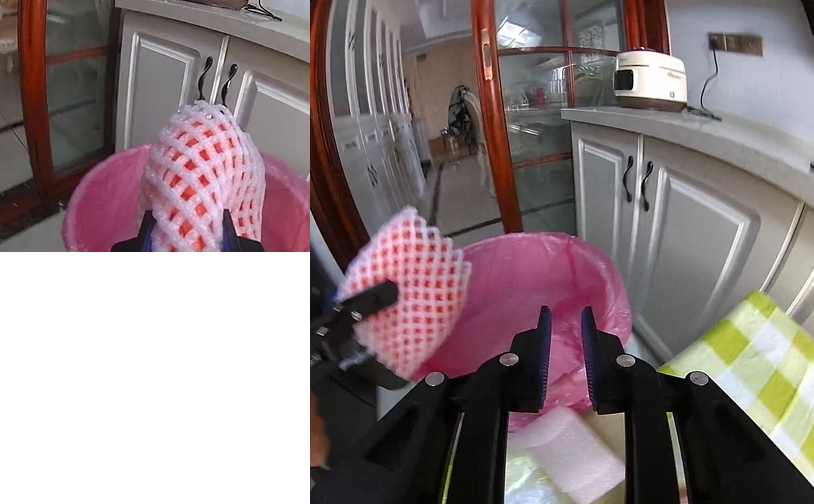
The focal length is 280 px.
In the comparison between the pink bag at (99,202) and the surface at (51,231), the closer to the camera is the pink bag at (99,202).
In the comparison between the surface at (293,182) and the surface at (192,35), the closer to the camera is the surface at (293,182).
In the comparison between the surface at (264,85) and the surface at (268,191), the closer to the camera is the surface at (268,191).
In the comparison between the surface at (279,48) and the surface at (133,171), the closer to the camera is the surface at (133,171).
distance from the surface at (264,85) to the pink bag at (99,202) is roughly 17.7 inches
